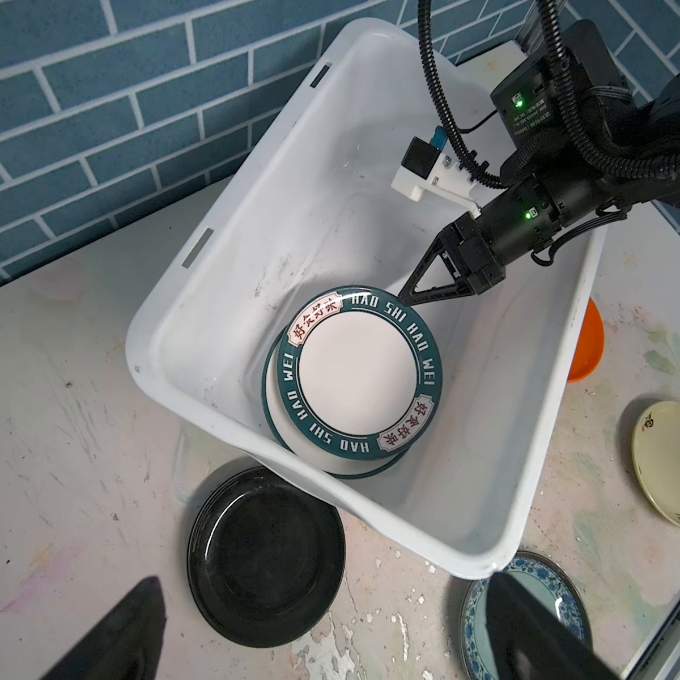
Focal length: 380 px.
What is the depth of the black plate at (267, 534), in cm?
35.6
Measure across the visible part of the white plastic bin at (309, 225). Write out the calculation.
Physical span ≈ 31.3 cm
Opposite edges: (228, 185), (563, 387)
Span in the image = √((563 − 228)² + (387 − 185)²) = 391 px
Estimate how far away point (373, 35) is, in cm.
38.3
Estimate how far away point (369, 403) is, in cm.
41.7
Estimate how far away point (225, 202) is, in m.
0.301
